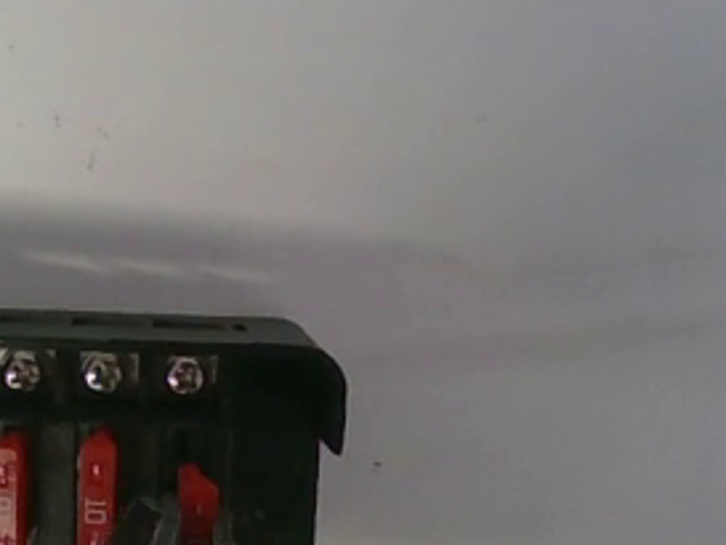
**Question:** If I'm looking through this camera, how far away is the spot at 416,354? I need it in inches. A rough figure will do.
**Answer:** Approx. 7 in.

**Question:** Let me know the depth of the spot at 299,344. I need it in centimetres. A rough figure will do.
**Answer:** Approx. 16 cm.

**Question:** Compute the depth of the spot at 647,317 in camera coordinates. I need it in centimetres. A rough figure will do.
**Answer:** Approx. 19 cm.

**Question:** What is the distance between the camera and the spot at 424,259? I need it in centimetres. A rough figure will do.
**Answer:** Approx. 18 cm.

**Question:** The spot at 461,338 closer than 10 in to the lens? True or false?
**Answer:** True.

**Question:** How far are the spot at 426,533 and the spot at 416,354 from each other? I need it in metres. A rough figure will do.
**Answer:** Approx. 0.03 m.

